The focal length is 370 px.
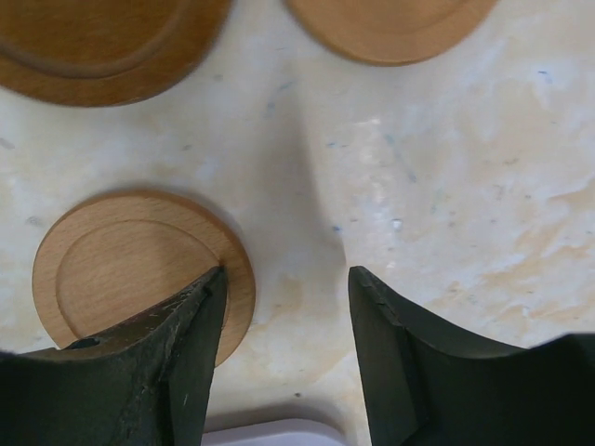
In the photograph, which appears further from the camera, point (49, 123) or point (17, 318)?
point (17, 318)

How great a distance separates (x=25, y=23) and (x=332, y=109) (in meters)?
0.105

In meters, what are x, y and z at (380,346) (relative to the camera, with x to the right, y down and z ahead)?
(0.023, 0.033, 0.100)

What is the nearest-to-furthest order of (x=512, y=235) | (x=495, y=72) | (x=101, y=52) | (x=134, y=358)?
(x=134, y=358) → (x=101, y=52) → (x=495, y=72) → (x=512, y=235)

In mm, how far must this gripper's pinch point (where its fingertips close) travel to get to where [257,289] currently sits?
19

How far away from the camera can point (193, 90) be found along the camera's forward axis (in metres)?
0.134

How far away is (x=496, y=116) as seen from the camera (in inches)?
5.79

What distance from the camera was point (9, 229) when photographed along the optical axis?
0.143 m

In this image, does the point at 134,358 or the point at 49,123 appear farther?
the point at 49,123

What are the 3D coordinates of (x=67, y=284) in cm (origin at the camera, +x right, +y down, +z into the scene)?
(-9.4, 2.4, 14.7)

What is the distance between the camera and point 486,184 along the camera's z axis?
0.155 m

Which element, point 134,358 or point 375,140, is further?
point 375,140

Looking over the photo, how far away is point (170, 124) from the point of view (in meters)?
0.136

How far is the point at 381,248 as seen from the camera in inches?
6.29

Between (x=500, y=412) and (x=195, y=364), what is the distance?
79 millimetres

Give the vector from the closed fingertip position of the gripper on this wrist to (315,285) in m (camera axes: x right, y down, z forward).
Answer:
(0.012, 0.006, 0.013)

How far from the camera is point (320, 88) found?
0.137 metres

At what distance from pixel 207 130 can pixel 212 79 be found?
0.018 meters

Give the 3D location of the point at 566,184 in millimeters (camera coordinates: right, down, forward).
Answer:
(119, -18, 159)

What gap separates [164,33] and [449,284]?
154 mm

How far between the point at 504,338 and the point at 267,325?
11.9 cm

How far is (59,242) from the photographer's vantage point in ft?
0.461

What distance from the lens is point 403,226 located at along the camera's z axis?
158 millimetres

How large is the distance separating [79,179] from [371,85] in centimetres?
11.8

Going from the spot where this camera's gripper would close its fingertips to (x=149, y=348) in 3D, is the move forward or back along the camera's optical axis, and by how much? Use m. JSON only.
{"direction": "back", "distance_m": 0.077}

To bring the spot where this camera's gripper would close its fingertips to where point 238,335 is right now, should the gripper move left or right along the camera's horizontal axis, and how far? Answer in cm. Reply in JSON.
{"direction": "left", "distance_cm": 2.2}

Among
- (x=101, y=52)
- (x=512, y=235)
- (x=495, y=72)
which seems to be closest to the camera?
(x=101, y=52)
